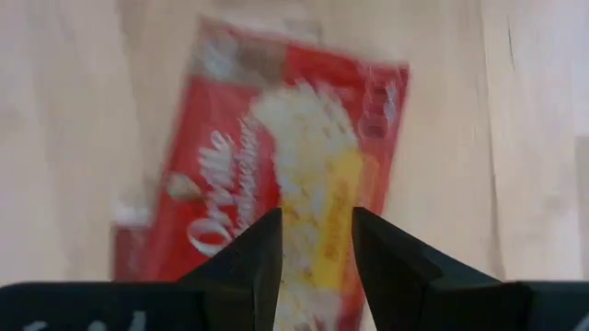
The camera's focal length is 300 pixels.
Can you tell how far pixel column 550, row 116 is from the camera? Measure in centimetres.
15.4

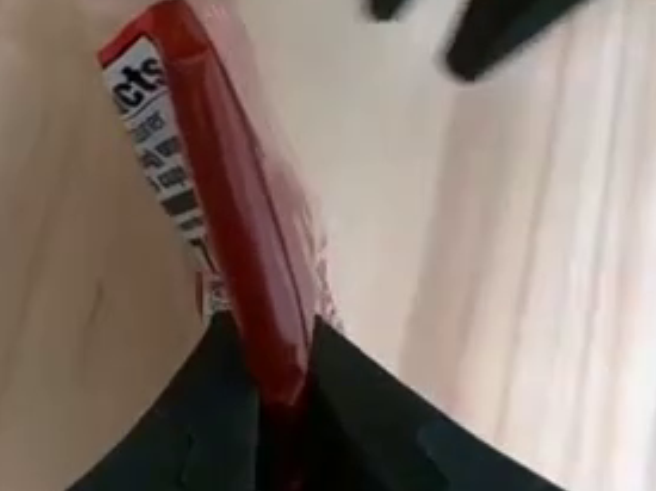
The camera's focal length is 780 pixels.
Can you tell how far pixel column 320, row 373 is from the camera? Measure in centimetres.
8.6

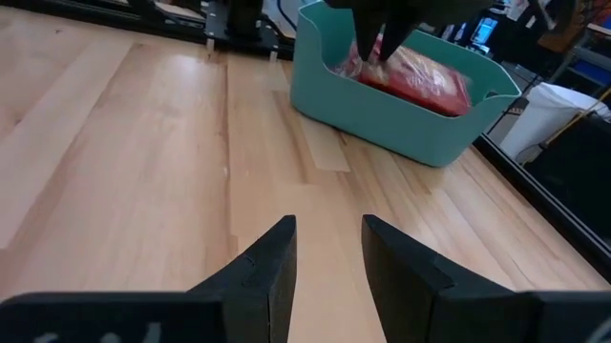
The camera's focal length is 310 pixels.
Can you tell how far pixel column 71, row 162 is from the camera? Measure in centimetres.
25.3

